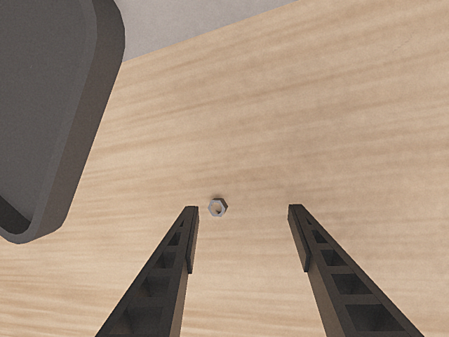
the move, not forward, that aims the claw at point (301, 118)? Right by 0.030 m, up by 0.028 m.
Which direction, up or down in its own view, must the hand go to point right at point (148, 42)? Up.
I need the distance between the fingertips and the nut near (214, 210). ~0.051 m.
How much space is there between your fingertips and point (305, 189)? ~0.046 m.
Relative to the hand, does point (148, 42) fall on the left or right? Left.
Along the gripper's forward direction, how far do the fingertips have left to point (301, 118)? ~0.041 m.
